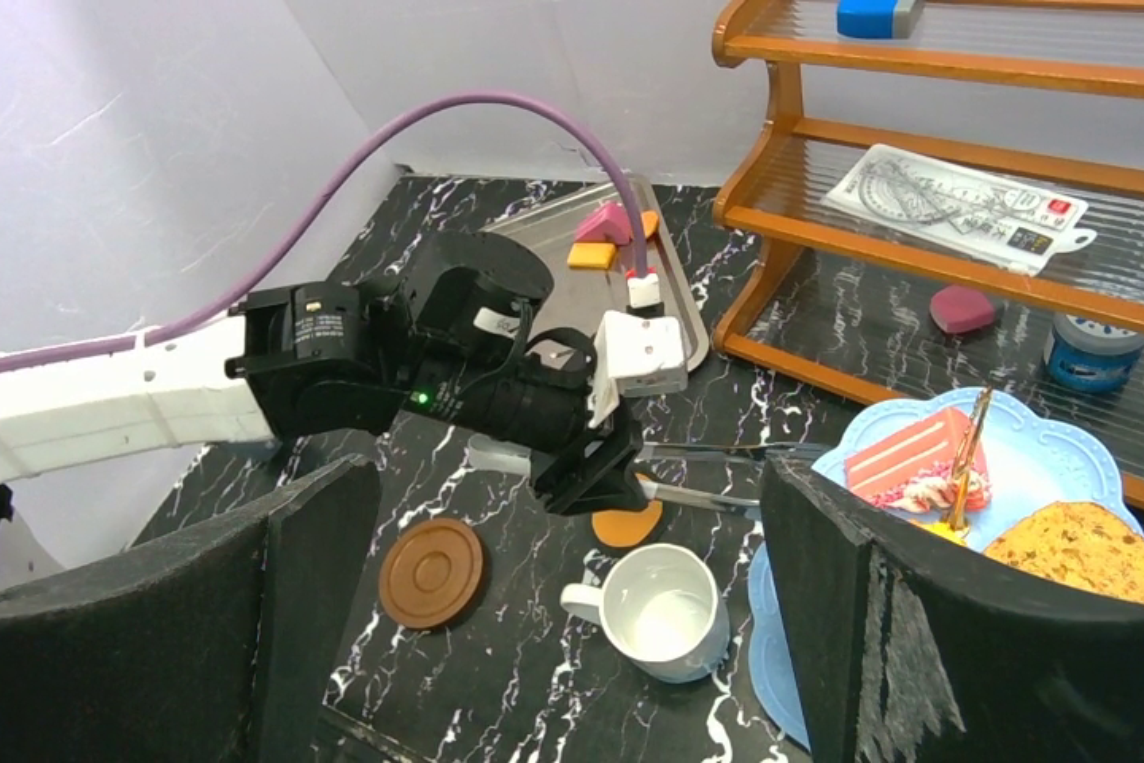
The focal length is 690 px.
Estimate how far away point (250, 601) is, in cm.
9.4
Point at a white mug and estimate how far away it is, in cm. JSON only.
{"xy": [657, 608], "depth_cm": 54.8}
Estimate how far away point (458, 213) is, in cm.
100.0
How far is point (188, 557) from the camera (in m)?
0.086
